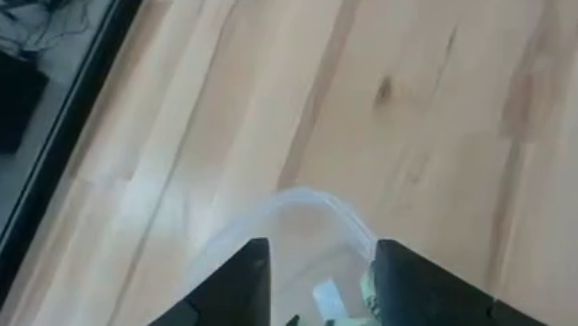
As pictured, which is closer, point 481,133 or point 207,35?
point 481,133

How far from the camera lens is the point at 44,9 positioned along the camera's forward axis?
8.865 feet

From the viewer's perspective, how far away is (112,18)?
41.8cm

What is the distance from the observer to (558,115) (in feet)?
0.64

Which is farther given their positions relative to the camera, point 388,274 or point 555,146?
point 555,146

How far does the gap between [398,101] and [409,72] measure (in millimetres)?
17

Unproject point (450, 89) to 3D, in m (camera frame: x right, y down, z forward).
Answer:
(0.077, -0.035, 0.227)

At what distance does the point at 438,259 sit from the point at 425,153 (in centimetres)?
5.1

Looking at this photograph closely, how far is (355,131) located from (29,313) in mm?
277

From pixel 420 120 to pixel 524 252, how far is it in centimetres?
7.8

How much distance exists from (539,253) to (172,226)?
0.20 meters

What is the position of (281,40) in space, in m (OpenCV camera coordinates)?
(-0.005, -0.079, 0.308)

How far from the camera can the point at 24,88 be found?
2251 mm

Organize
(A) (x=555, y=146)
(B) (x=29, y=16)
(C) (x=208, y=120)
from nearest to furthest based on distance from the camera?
(A) (x=555, y=146) → (C) (x=208, y=120) → (B) (x=29, y=16)

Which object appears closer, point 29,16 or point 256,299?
point 256,299

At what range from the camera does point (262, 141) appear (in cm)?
28.1

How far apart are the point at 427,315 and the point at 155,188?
10.56 inches

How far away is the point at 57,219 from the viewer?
0.37m

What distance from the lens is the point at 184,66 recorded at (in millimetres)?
356

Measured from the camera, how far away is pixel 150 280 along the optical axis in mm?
286

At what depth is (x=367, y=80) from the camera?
0.26 m

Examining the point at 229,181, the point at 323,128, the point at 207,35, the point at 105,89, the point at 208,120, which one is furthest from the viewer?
the point at 105,89

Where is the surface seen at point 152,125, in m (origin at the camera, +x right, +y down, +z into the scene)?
(-0.102, -0.027, 0.349)
